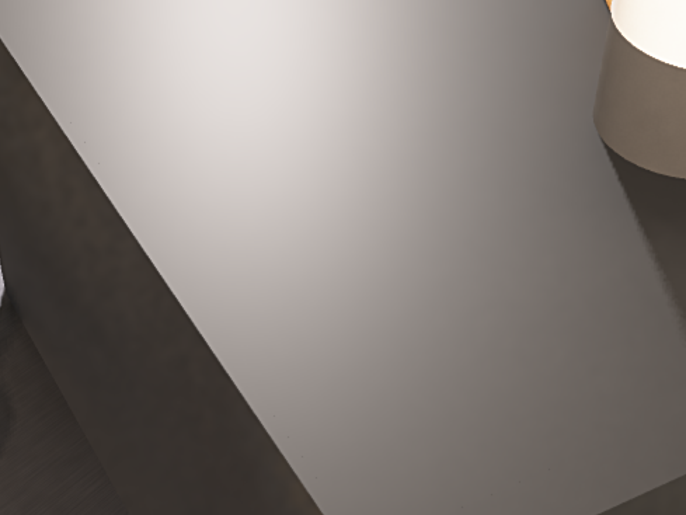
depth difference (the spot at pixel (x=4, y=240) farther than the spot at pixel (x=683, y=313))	22.0 cm
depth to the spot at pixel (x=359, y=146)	47.0 cm
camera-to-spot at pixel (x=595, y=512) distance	36.2 cm
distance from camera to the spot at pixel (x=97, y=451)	60.3 cm
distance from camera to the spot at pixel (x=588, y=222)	44.4 cm
